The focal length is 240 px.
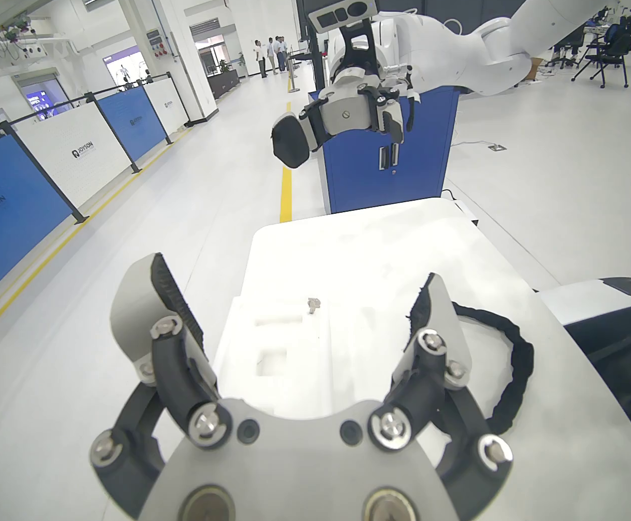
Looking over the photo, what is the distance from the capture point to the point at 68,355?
124.4 cm

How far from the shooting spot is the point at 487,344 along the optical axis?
1.312 ft

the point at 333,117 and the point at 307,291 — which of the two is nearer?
the point at 333,117

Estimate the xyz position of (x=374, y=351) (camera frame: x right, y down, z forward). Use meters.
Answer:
(0.103, 0.158, 0.422)

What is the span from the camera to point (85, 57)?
4.225m

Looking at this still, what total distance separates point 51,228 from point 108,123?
5.822 feet

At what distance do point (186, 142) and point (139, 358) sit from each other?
17.813 feet

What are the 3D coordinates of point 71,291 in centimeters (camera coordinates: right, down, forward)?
(-189.6, 23.9, 167.3)

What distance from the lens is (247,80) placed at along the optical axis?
6101 mm

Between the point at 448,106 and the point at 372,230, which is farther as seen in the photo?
the point at 448,106

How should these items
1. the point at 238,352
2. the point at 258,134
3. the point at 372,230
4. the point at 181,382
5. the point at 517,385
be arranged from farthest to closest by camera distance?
the point at 258,134, the point at 372,230, the point at 238,352, the point at 517,385, the point at 181,382

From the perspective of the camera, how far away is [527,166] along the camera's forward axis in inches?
77.02

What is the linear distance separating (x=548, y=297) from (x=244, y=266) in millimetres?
1437

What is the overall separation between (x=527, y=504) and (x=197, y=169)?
3713 mm

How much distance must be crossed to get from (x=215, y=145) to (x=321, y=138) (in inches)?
166.85

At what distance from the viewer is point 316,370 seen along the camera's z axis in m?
0.378

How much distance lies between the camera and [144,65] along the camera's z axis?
15.087 ft

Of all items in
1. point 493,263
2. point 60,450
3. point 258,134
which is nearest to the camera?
point 493,263

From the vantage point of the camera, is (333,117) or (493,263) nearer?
(333,117)

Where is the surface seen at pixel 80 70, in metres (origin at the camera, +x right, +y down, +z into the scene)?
(-4.858, -3.967, 4.261)

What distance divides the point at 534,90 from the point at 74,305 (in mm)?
5937

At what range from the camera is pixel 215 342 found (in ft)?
3.841

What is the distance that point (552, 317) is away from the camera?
41.3cm
